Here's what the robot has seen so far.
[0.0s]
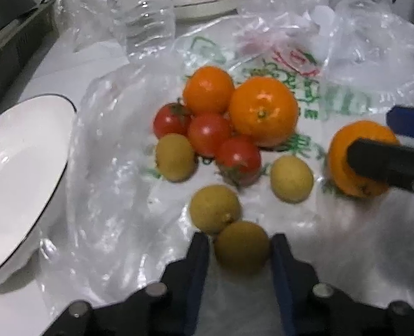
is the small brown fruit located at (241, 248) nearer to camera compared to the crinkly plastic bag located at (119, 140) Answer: Yep.
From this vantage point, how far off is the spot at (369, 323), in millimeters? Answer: The spot at (369, 323) sits about 57 mm away.
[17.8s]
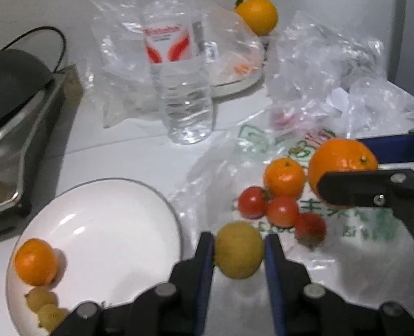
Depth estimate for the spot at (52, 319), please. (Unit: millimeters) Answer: Roughly 147 mm from the viewpoint.
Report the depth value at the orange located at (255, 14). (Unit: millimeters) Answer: Depth: 468 mm.
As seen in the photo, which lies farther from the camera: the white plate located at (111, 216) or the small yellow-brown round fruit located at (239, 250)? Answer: The white plate.
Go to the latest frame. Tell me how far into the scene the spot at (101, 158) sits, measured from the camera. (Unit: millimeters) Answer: That's 342 mm.
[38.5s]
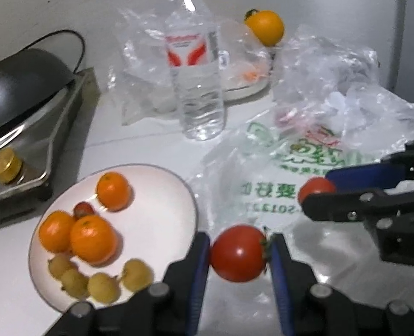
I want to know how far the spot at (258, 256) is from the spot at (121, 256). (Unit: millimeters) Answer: Around 161 mm, point to point.
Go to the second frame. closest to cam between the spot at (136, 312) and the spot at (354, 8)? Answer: The spot at (136, 312), by the look of it.
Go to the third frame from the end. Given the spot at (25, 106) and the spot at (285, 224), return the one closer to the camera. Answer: The spot at (285, 224) is in front.
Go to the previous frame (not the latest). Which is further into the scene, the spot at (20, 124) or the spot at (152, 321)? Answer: That's the spot at (20, 124).
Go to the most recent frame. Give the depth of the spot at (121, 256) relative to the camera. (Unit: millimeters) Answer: Maybe 223 mm.
